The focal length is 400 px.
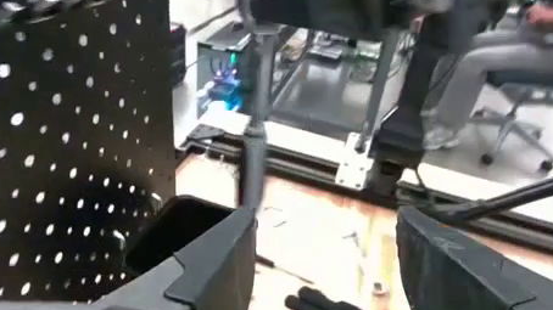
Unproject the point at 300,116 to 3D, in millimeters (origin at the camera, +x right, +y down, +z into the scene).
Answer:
(155, -247, 2510)

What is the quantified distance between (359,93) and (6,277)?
2.84 m

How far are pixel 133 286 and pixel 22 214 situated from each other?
0.618ft

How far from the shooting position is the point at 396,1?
22.5 cm

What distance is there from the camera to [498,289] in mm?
61

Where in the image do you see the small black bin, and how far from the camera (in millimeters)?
(177, 227), 349 millimeters

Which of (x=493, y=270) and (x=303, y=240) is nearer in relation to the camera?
(x=493, y=270)

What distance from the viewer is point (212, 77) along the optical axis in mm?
2291

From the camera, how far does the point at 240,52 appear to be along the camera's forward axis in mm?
2162

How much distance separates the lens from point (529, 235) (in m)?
0.66

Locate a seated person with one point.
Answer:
[528,22]

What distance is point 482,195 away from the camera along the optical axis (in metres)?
0.74

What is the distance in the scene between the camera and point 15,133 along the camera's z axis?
0.20 meters

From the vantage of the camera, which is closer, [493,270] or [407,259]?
[493,270]

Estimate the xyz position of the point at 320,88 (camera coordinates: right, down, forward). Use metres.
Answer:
(0.331, -0.493, 2.903)

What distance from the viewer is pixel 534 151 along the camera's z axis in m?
2.70

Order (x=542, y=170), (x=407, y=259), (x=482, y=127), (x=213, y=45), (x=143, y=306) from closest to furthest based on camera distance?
(x=143, y=306)
(x=407, y=259)
(x=213, y=45)
(x=542, y=170)
(x=482, y=127)

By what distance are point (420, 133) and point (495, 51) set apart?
1941 millimetres

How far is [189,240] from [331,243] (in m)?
0.32
